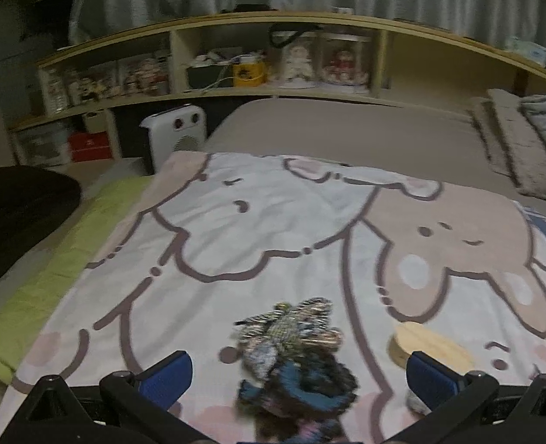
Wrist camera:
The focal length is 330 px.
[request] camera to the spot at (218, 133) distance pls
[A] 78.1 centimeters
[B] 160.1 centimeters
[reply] [A] 78.1 centimeters
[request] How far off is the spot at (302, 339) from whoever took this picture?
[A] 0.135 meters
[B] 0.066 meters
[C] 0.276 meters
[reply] [C] 0.276 meters
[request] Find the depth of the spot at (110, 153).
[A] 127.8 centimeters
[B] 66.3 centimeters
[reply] [A] 127.8 centimeters
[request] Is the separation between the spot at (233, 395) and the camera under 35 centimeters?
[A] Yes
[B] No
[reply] [A] Yes
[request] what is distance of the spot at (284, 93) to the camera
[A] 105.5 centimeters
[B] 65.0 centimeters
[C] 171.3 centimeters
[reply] [A] 105.5 centimeters
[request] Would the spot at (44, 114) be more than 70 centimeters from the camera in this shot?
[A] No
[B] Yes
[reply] [B] Yes
